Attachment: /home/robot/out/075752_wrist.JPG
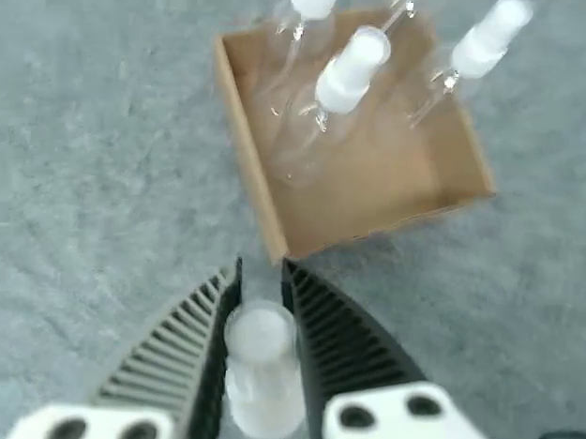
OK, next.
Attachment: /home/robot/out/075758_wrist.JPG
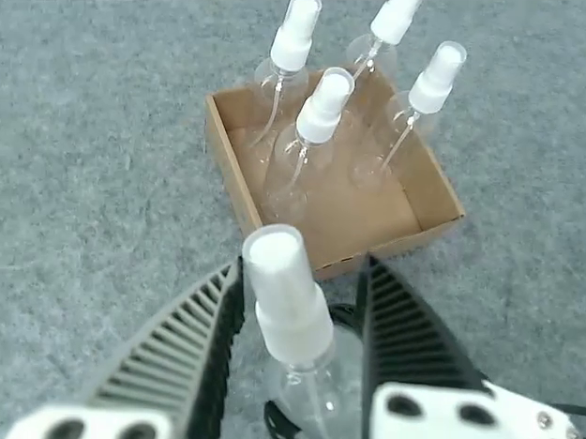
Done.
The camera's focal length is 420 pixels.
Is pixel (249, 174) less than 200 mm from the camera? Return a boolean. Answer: False
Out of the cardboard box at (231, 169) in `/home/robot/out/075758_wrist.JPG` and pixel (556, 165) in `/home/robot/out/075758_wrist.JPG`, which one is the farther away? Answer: Farther: pixel (556, 165) in `/home/robot/out/075758_wrist.JPG`
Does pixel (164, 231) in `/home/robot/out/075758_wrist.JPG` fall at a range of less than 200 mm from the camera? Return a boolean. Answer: False
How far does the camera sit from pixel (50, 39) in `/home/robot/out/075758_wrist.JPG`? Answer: The camera is 418 mm from pixel (50, 39) in `/home/robot/out/075758_wrist.JPG`.
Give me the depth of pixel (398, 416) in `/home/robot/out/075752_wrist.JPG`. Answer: 72 mm or so.
